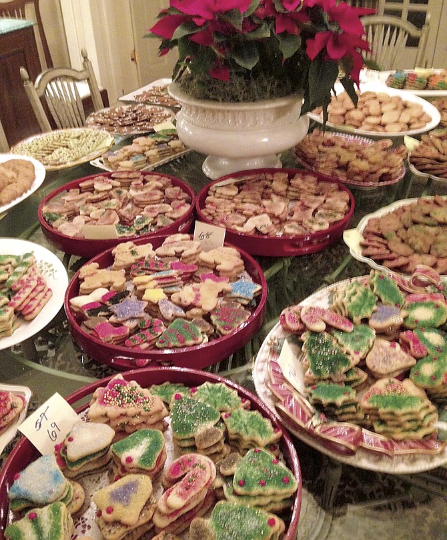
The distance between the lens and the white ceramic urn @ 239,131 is 143.6cm.
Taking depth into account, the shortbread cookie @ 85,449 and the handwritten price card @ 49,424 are 7.3cm apart.
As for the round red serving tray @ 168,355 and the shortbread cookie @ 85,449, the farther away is the round red serving tray.
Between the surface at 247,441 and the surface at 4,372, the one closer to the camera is the surface at 247,441.
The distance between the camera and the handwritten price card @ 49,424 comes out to 94.5cm.
